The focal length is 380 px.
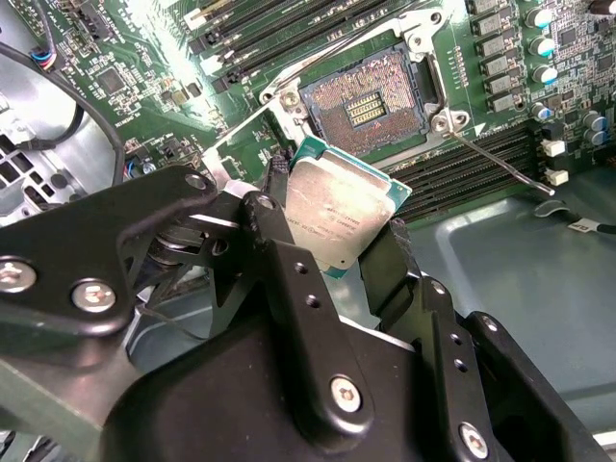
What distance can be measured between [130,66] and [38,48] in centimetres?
4.1

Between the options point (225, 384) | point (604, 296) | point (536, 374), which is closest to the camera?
point (225, 384)

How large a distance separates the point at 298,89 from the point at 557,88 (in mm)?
140

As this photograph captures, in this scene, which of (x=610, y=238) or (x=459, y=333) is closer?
(x=459, y=333)

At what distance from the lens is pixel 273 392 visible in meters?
0.066

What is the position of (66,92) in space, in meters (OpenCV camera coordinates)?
(-0.130, -0.074, 0.204)

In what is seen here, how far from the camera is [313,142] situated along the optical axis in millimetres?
141

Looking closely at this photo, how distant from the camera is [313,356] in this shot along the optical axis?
0.221 ft

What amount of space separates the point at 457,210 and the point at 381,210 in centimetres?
12.6

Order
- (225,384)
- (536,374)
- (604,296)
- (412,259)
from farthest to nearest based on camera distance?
(604,296)
(412,259)
(536,374)
(225,384)

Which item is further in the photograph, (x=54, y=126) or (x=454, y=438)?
(x=54, y=126)

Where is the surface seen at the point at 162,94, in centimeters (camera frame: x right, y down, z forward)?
(-8.0, -7.4, 21.0)

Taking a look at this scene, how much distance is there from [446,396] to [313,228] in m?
0.084

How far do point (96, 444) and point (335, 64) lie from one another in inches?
7.50

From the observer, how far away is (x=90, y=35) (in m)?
0.194

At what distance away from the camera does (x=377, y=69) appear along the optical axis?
7.82 inches

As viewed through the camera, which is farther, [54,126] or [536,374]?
[54,126]

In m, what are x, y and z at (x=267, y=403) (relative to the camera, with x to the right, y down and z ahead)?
(-0.007, 0.029, 0.063)

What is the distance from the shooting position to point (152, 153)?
231mm

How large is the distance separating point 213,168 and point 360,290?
119mm

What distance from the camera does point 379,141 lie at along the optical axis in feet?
0.724

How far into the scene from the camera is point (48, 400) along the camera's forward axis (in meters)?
0.054

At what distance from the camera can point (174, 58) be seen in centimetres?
20.0
